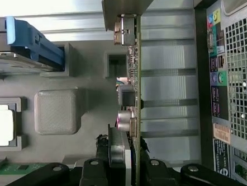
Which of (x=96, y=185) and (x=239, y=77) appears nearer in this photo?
(x=96, y=185)

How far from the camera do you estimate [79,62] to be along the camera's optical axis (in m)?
0.281

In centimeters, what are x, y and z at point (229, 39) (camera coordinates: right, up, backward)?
(10.8, 5.5, -22.8)

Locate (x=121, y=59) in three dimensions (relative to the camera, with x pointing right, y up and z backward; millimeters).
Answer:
(-2, 39, -254)

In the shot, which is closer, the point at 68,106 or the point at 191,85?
the point at 68,106

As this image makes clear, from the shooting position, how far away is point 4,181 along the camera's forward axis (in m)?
0.277

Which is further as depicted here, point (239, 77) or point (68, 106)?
point (239, 77)

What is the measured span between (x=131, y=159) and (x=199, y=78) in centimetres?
19.1

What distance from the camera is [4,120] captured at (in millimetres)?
262

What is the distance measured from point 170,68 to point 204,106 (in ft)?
0.205

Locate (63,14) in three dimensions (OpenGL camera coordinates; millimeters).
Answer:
(-80, 104, -282)

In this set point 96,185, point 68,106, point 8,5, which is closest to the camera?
point 96,185

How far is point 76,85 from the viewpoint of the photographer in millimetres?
282

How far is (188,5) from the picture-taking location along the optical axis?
288 millimetres

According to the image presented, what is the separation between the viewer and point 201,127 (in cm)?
28.1

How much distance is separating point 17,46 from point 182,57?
0.214 m

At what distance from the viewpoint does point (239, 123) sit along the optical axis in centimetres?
22.4

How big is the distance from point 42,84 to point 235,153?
0.825ft

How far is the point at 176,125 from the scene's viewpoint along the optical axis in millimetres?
295

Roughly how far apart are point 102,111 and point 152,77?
7.8 centimetres

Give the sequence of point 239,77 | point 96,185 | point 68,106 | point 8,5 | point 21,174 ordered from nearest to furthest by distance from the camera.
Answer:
point 96,185 < point 68,106 < point 239,77 < point 21,174 < point 8,5

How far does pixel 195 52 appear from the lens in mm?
278

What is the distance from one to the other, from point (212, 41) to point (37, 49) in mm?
198
